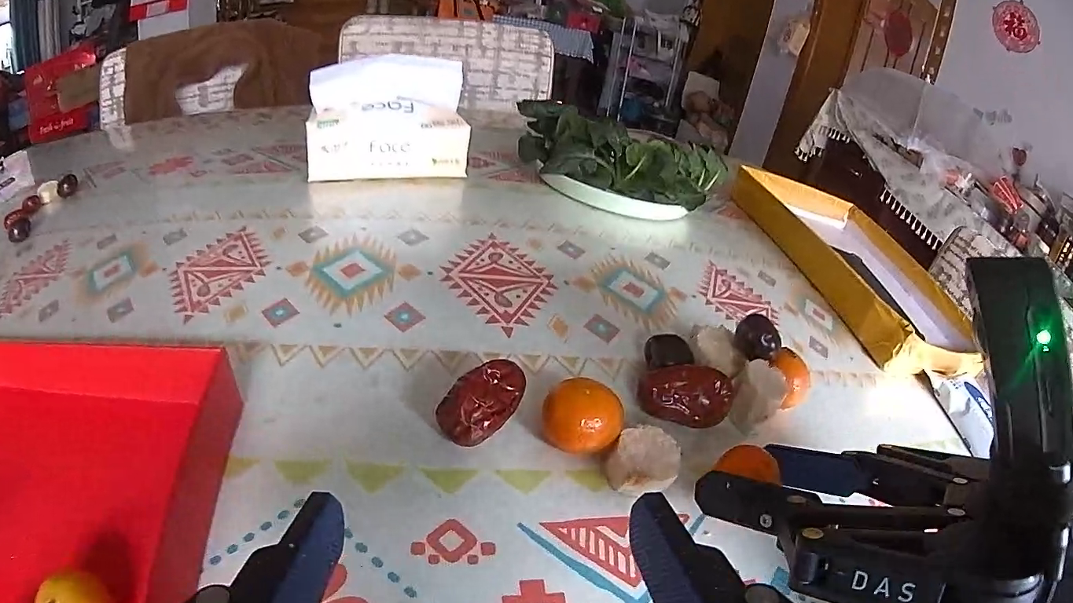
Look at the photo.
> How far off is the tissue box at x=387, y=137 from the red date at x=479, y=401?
27.5 cm
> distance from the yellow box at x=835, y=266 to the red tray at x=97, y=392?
53.7 cm
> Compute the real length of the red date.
4.5 cm
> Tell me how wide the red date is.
2.6 cm
